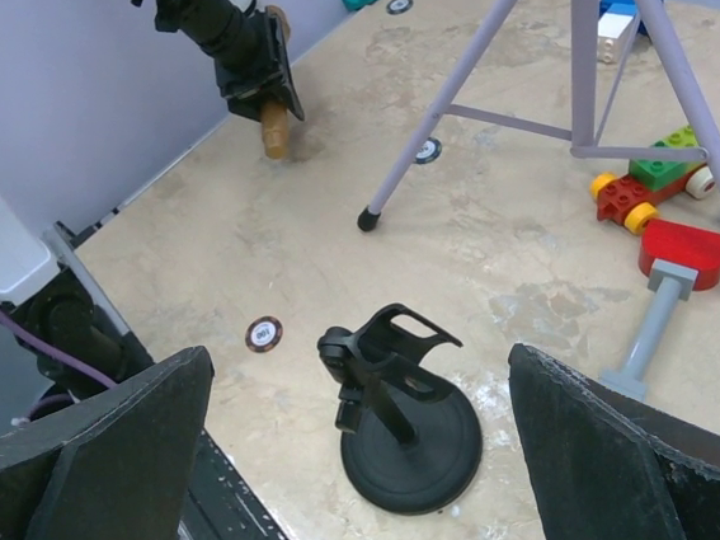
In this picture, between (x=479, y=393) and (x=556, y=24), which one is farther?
(x=556, y=24)

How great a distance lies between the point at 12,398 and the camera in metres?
0.596

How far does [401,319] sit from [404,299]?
0.023 meters

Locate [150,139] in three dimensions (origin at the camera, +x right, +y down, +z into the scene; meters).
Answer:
(-0.299, -0.186, 0.790)

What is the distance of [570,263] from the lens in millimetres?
491

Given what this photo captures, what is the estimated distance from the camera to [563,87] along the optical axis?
0.620 metres

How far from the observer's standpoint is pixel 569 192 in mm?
536

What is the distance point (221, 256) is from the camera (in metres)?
0.635

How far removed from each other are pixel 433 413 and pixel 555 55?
18.04 inches

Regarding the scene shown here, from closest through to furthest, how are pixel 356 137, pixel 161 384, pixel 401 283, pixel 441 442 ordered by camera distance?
pixel 161 384, pixel 441 442, pixel 401 283, pixel 356 137

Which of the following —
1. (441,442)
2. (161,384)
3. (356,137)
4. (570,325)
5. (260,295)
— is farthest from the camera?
(356,137)

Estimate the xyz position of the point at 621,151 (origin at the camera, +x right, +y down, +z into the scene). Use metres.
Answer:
(0.210, -0.095, 0.445)

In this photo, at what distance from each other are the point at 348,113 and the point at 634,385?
18.74 inches

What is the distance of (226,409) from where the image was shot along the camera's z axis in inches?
20.30

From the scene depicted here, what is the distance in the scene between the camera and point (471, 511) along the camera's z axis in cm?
40.0

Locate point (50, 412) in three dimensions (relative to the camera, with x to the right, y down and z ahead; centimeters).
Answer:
(-33.0, 15.1, 57.7)

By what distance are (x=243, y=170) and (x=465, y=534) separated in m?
0.504

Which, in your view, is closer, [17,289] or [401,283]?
[17,289]

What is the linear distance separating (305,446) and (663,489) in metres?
0.427

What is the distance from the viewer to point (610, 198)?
1.590 feet

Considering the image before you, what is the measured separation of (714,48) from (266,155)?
503mm

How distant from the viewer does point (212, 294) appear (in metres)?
0.605
